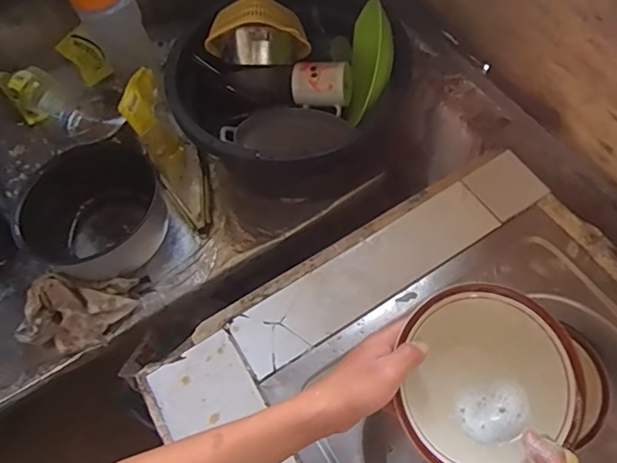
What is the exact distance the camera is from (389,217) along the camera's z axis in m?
0.751

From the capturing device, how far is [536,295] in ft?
2.213

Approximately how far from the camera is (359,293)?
70.3cm

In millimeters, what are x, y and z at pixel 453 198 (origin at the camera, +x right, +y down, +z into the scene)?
(215, -49, 759)

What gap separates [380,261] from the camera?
0.722 m

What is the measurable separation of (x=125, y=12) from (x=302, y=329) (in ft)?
2.118

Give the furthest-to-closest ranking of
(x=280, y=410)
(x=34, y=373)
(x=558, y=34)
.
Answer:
(x=34, y=373) > (x=558, y=34) > (x=280, y=410)

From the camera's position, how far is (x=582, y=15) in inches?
23.15

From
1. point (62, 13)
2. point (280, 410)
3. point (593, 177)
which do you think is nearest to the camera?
point (280, 410)

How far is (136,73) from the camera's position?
90.0cm

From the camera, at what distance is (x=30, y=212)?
952mm

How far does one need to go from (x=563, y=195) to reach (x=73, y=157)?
0.829m

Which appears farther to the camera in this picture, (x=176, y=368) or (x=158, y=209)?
(x=158, y=209)

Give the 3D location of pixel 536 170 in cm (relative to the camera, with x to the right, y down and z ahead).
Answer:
(36.2, -9.7, 80.4)

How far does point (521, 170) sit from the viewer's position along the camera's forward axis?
75.7cm

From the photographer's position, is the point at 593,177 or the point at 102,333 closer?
the point at 593,177

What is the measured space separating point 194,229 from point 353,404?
61.3 cm

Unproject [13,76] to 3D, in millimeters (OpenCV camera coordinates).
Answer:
(-602, -316, 1092)

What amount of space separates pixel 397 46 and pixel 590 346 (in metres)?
0.563

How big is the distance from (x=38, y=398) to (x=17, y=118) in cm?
64.0

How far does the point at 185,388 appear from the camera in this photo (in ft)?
2.199

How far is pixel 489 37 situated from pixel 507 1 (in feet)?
0.312

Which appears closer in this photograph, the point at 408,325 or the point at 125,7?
the point at 408,325
